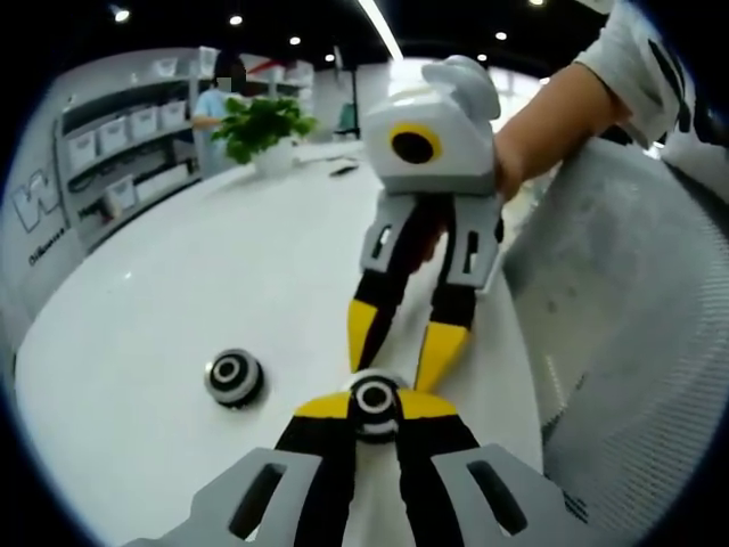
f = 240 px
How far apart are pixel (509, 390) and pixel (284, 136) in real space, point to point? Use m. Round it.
0.83 meters.

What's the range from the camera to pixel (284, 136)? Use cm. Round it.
65 centimeters.

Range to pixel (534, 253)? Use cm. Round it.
22 centimeters.

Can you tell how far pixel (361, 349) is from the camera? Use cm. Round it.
14 centimeters.

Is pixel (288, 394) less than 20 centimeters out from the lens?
Yep.

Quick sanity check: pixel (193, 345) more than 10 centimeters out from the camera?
Yep.

